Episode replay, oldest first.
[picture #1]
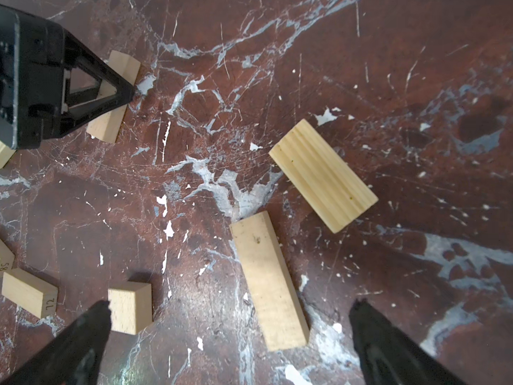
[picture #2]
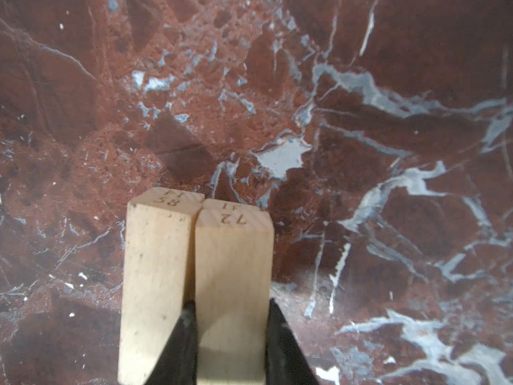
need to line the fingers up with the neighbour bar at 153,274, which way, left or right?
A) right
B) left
B
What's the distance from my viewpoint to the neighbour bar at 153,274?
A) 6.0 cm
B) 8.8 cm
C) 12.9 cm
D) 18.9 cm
B
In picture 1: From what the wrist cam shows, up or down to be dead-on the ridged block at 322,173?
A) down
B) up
B
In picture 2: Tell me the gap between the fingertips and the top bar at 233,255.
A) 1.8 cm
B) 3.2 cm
B
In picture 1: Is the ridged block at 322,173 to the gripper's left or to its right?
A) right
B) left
A
